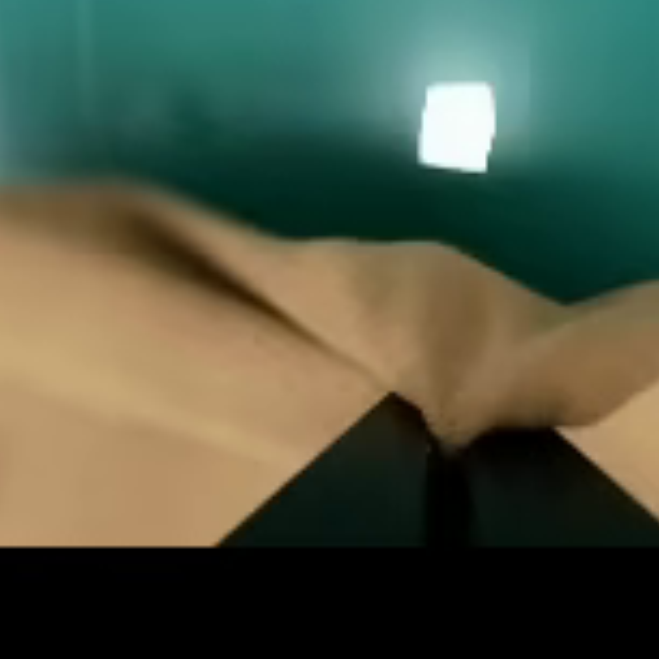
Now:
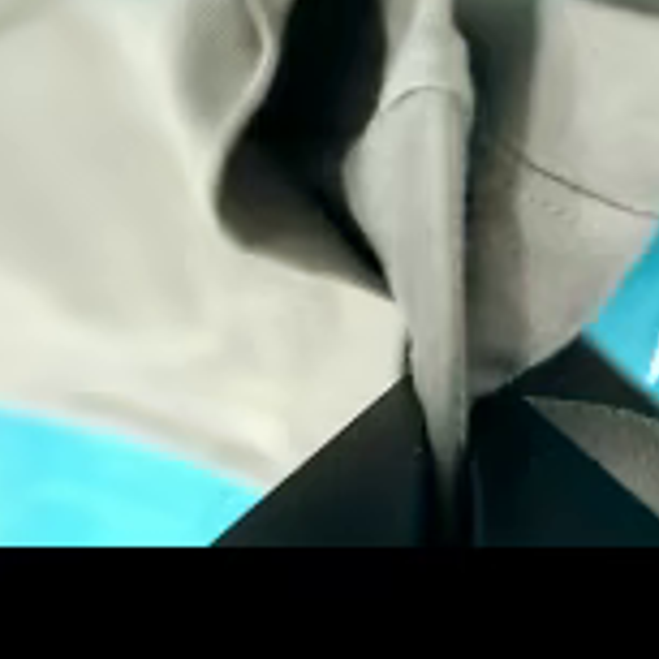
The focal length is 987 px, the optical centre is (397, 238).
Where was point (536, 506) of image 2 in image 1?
on the gripper
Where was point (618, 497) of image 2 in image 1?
on the gripper
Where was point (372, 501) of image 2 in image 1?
on the gripper
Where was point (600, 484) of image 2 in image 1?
on the gripper
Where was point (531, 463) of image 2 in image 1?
on the gripper
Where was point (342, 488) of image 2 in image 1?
on the gripper
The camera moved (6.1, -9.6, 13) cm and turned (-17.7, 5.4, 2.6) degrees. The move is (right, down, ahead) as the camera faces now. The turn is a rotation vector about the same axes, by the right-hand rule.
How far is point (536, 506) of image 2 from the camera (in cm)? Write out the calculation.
Same point in image 1: it moves with the camera, so can't triangulate
Depth ≈ 11.2 cm
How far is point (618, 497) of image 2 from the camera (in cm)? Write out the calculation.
Same point in image 1: it moves with the camera, so can't triangulate
Depth ≈ 11.4 cm
